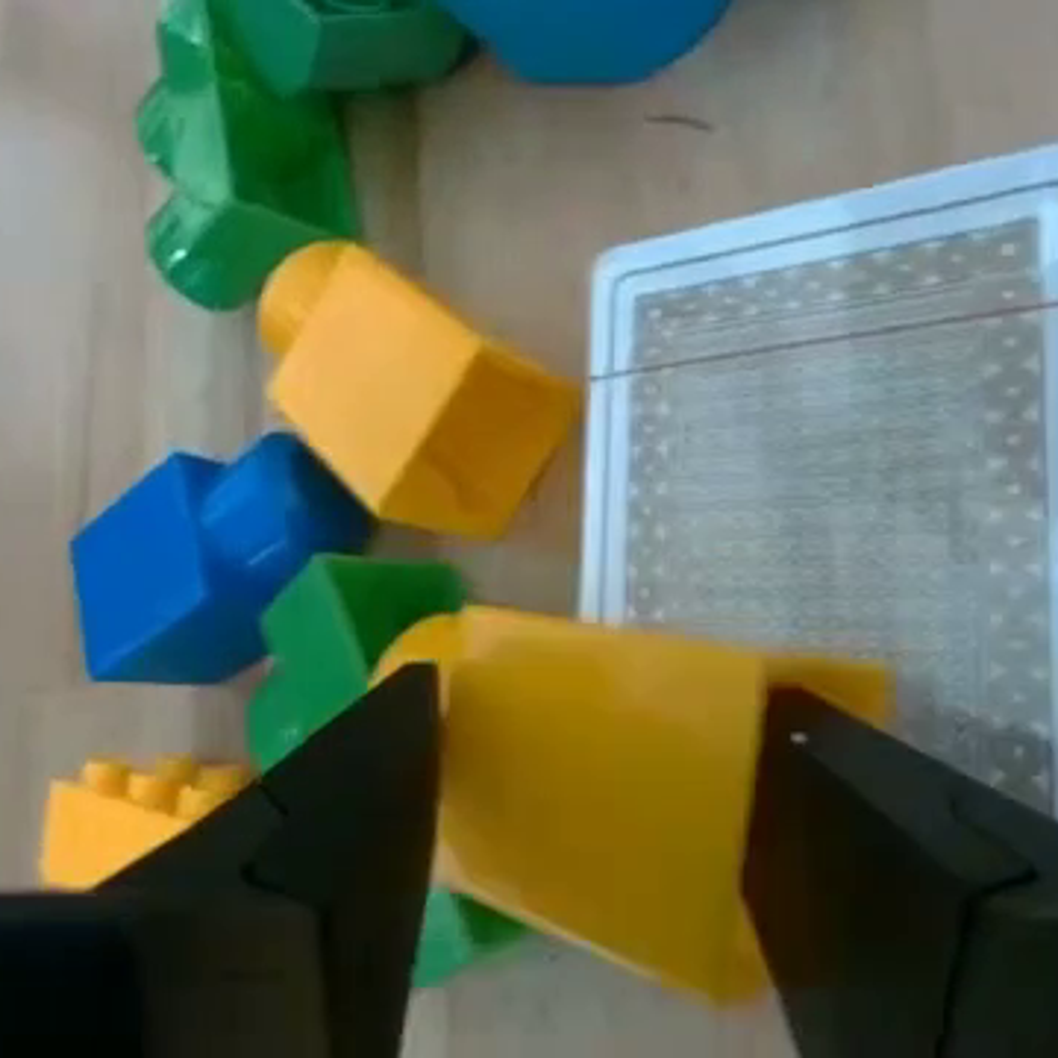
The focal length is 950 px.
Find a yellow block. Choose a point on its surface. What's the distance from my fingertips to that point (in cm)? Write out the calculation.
Where the fingertips would meet: at (570, 698), depth ≈ 10.9 cm
Yellow block: at (601, 739), depth ≈ 9.0 cm
Forward = object depth - fingertip depth = 9.0 - 10.9 = -1.9 cm
Right of the fingertips ≈ 0.1 cm
Down from the fingertips ≈ 0.1 cm
Distance = sqrt(forward^2 + right^2 + down^2) = sqrt((-1.9)^2 + 0.1^2 + 0.1^2) = 1.9 cm
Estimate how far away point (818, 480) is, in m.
0.132
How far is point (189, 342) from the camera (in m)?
0.232
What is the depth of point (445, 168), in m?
0.187
